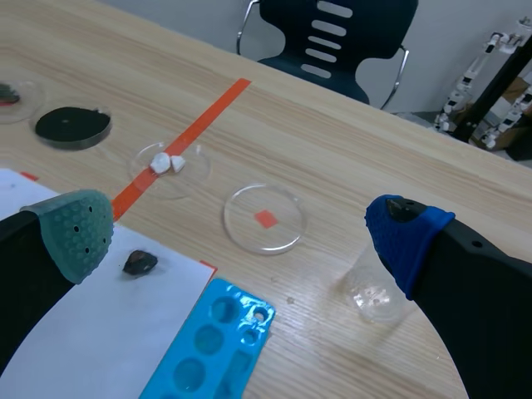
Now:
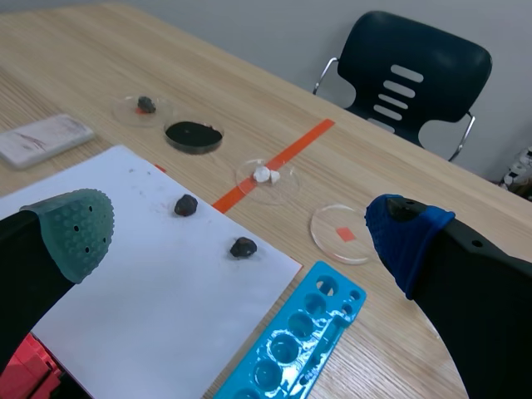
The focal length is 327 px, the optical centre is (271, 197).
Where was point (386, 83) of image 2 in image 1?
[314, 23]
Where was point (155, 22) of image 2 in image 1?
out of view
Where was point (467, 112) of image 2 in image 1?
[400, 46]
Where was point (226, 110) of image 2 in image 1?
[116, 84]
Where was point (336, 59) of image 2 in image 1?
[256, 1]
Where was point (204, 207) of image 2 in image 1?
hidden
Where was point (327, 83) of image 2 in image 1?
[252, 29]
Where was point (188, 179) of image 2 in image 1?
[68, 185]
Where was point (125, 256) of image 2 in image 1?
out of view
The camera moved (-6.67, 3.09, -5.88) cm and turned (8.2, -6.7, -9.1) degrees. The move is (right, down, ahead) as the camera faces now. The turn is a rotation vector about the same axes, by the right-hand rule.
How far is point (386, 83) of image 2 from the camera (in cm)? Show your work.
Match in image 1: (314, 23)
Lens distortion: small
Without the rotation = (314, 23) rotated by (-8.2, 6.7, 9.1) degrees = (372, 87)
Parallax in x = 372 - 386 = -14 px
Pixels from centre = 372 - 271 = 101 px
Depth = (focal length * move right - pixels from centre * move ahead) / parallax = (327 * (-6.67) - 101 * (-5.88)) / (-14) = (-2181.09 - (-593.88)) / (-14) = -1587.21 / (-14) = 113.4 cm
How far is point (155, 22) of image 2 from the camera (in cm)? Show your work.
Match in image 1: out of view, so can't triangulate
Depth by eye ≈ 78.7 cm
